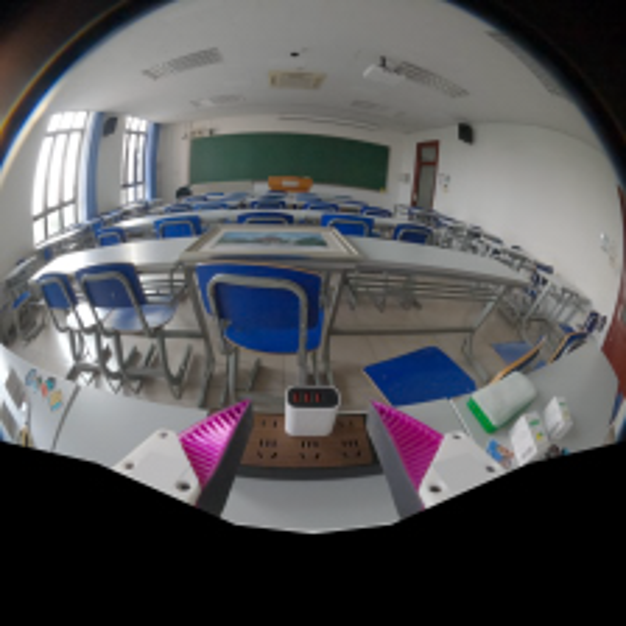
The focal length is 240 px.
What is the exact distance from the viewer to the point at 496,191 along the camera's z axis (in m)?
2.917

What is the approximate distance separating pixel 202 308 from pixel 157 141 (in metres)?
6.595

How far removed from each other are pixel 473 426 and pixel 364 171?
698.8cm

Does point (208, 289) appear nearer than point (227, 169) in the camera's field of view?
Yes

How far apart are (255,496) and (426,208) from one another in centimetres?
656.5

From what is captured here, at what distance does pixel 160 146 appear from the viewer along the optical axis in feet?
14.626

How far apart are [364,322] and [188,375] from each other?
4.374ft

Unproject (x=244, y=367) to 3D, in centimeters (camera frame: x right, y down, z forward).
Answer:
(-39.6, 31.8, 134.7)

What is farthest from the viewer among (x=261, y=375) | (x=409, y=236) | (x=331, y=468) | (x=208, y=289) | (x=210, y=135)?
(x=210, y=135)

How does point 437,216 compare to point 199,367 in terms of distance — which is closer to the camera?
point 199,367

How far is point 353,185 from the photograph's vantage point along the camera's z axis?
19.732 feet

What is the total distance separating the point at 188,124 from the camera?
4364 millimetres

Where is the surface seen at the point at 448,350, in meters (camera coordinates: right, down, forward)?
(1.058, 0.302, 1.693)

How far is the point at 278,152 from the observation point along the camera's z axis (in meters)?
5.296

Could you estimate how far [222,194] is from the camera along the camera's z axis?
355.1cm

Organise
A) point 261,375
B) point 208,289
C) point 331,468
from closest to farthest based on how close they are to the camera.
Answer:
point 331,468 → point 208,289 → point 261,375

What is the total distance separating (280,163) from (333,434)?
6622 millimetres

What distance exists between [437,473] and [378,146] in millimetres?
7414

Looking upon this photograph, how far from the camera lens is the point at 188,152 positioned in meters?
4.802

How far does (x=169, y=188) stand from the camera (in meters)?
5.166

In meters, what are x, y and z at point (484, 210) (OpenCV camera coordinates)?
(3.115, -1.838, 3.325)

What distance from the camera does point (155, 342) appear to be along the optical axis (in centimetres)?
140.5
